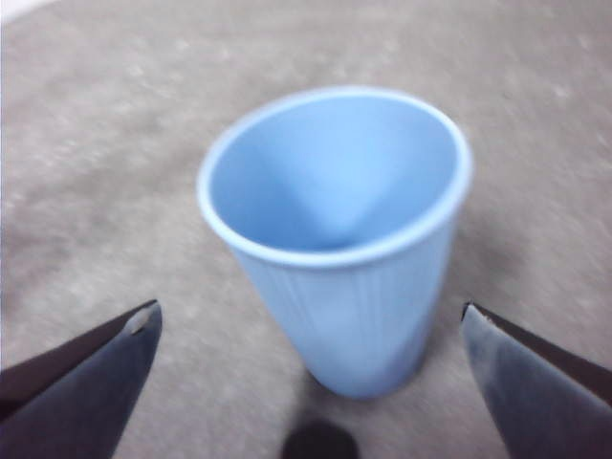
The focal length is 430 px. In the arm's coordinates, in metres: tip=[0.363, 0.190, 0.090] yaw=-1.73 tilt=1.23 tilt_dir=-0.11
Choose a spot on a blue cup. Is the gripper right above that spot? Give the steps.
Blue cup: at (332, 190)
Where the gripper would land: (317, 332)
Gap right in the image ≈ 0.008 m
Gap up in the image ≈ 0.063 m
Image right, in the arm's axes = (cos(yaw), sin(yaw)) = (cos(-1.73), sin(-1.73)) = (-0.159, -0.987)
Image up, in the arm's axes = (-sin(yaw), cos(yaw)) = (0.987, -0.159)
Move = gap right · image right + gap up · image up = 0.008 · (-0.159, -0.987) + 0.063 · (0.987, -0.159) = (0.061, -0.018) m
Target = tip + move = (0.363, 0.190) + (0.061, -0.018) = (0.424, 0.172) m
Length of the move = √(0.061² + (-0.018)²) = 0.064 m
Lined up (within 0.02 m)? 0.064 ≥ 0.02, so no
